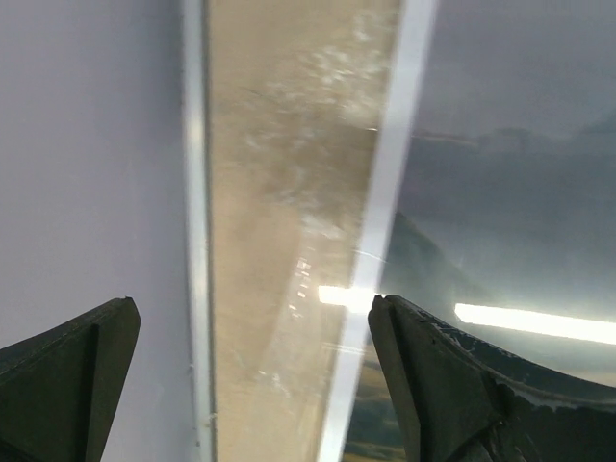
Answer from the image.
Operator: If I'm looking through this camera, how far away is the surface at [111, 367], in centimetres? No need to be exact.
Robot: 12
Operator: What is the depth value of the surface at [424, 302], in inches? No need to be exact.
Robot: 8
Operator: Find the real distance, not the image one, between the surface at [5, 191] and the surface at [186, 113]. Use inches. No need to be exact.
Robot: 4
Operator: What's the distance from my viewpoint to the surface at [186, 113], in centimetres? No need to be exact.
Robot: 22
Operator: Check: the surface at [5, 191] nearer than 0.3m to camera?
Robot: Yes.
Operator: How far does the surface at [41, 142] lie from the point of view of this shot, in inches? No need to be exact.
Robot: 6
